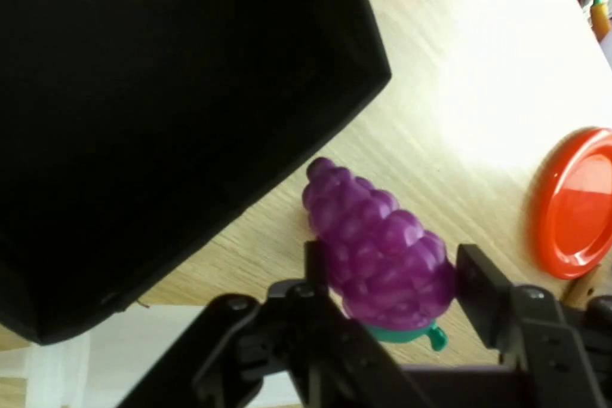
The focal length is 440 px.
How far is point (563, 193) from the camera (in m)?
0.37
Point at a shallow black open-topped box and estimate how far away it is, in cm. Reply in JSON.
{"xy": [133, 111], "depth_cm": 19.0}
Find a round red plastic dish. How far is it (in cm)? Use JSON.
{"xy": [584, 196], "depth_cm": 38.5}
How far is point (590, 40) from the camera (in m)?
0.33
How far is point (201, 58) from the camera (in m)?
0.20
